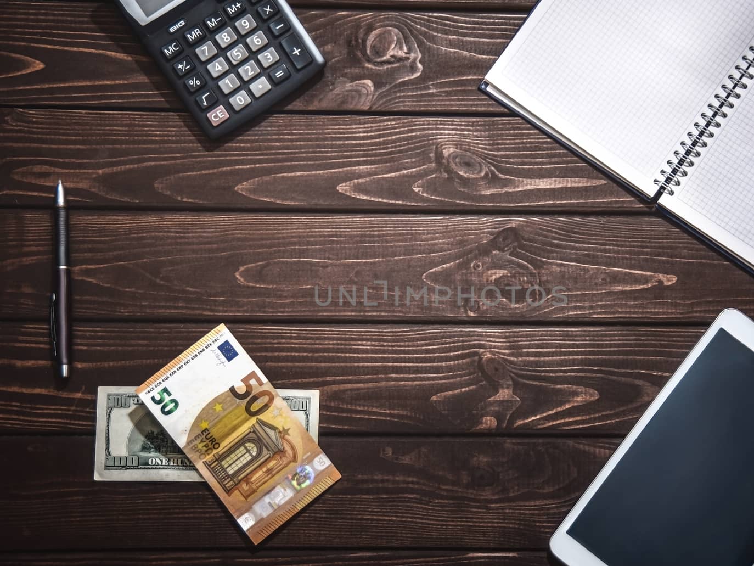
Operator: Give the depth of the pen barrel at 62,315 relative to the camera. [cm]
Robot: In camera coordinates, the pen barrel at 62,315 has a depth of 63.8 centimeters.
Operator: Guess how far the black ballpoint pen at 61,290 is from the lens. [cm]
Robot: Along the camera's viewing axis, the black ballpoint pen at 61,290 is 63.9 centimeters out.
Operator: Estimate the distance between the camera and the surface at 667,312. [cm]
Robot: Looking through the camera, the surface at 667,312 is about 66.1 centimeters away.
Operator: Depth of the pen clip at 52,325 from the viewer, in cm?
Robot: The pen clip at 52,325 appears at a camera distance of 64.3 centimeters.
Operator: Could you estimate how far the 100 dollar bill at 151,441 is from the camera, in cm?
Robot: The 100 dollar bill at 151,441 has a depth from the camera of 64.4 centimeters.
